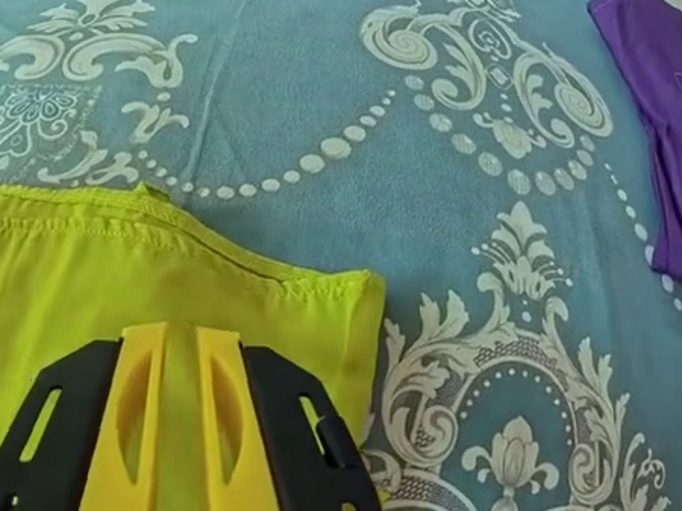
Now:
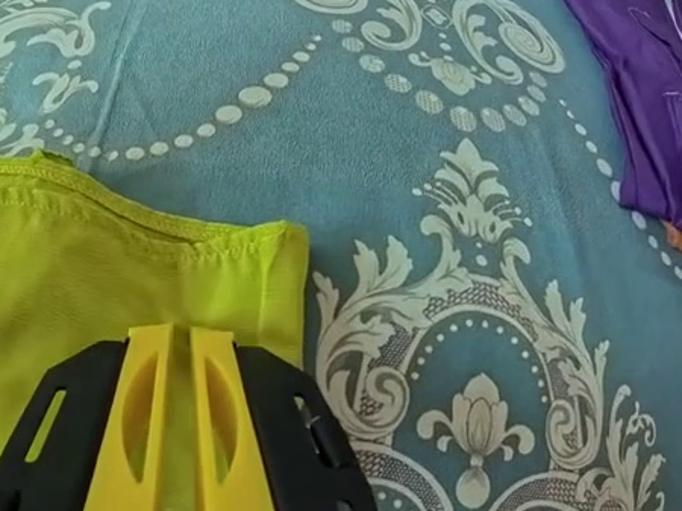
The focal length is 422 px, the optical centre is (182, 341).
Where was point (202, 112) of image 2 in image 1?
[287, 159]
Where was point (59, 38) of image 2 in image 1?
[148, 67]
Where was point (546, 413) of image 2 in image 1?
[570, 454]
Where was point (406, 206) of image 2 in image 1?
[466, 264]
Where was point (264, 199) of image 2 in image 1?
[343, 248]
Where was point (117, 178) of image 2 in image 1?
[209, 214]
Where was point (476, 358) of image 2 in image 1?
[515, 402]
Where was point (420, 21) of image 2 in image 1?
[484, 81]
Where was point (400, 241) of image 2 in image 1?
[459, 296]
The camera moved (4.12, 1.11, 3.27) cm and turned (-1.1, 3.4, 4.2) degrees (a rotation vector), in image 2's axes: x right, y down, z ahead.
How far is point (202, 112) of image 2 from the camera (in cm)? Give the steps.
In image 1: (287, 159)
Lens distortion: too large to triangulate
Depth by eye ~ 29.5 cm
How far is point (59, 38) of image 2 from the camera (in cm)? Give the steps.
In image 1: (148, 67)
Lens distortion: too large to triangulate
Depth by eye ~ 34.7 cm
